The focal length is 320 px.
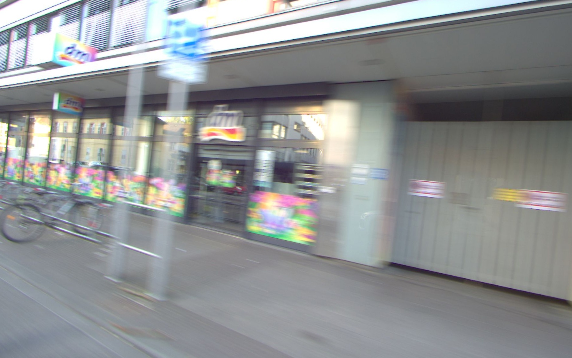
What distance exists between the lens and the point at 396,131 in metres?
6.14

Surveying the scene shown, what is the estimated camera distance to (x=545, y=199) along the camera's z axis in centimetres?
534

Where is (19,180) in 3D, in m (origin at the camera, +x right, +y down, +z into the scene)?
(-11.55, 0.07, 13.44)

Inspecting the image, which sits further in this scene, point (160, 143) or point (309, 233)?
point (160, 143)

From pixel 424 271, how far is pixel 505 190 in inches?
83.4

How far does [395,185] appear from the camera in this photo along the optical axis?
6.45m

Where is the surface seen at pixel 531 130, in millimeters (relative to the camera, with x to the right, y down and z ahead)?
(4166, -790, 5481)

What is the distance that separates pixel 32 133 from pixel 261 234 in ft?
51.6

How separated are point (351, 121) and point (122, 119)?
900 centimetres

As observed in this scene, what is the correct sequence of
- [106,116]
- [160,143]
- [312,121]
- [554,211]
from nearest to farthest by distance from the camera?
[554,211], [312,121], [160,143], [106,116]

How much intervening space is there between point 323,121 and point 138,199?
623 centimetres

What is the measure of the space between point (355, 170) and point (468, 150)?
2080 millimetres

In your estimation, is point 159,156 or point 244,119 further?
point 159,156

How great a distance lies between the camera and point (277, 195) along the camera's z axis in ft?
23.3

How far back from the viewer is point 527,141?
550 centimetres

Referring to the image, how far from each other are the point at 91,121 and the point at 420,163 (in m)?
12.0

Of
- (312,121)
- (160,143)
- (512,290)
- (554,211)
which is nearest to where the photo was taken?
(554,211)

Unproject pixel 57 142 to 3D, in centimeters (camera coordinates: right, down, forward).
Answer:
(-890, -138, 1217)

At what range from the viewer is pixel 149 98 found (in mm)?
9114

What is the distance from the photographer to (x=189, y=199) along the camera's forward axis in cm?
835

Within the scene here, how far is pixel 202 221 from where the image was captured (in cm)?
895

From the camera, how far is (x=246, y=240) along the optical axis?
7167 mm

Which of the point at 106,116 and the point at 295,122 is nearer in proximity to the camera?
the point at 295,122
